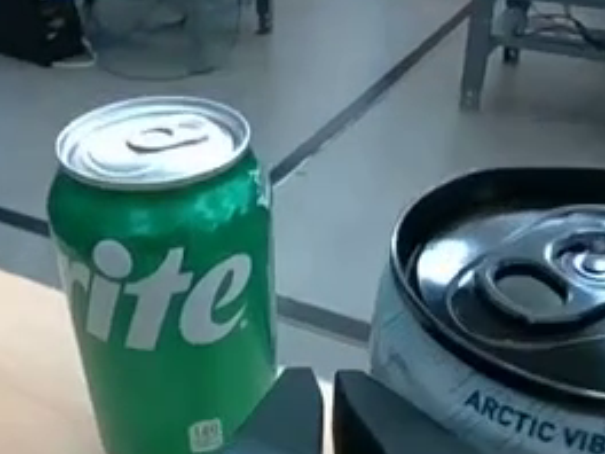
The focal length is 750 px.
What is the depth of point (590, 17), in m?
2.65
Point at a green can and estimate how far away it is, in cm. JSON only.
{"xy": [161, 186], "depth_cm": 19.0}
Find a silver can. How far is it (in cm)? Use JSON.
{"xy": [603, 322], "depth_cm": 8.9}
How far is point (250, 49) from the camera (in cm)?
331.3
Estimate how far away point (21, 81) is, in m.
3.08
